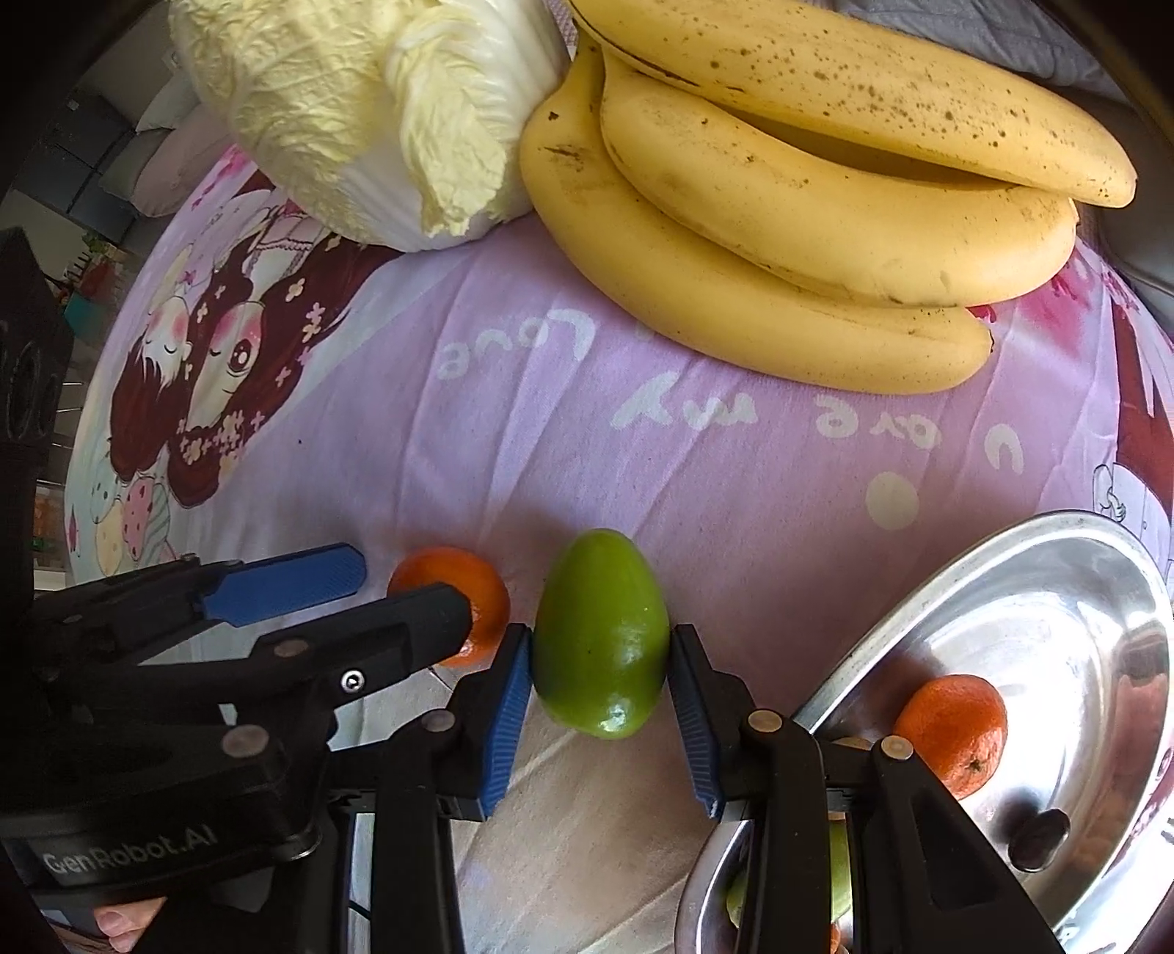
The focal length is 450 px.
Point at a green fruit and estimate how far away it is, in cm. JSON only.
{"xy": [601, 627], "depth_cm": 10.4}
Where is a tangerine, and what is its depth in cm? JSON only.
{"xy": [955, 720], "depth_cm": 8.5}
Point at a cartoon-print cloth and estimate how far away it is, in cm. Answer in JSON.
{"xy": [499, 415], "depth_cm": 14.3}
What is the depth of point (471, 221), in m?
0.133
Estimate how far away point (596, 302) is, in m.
0.142
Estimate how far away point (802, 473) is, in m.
0.127
